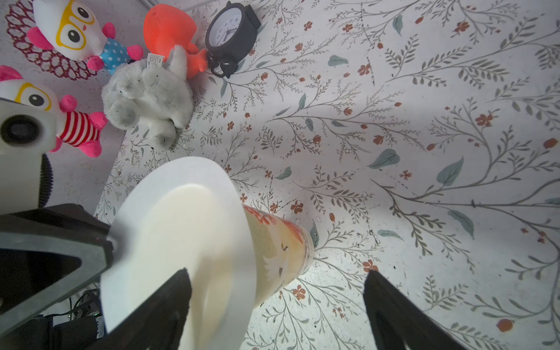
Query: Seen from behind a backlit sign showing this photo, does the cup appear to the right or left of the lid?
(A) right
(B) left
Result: B
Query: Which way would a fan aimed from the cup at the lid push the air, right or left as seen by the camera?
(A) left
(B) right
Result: A
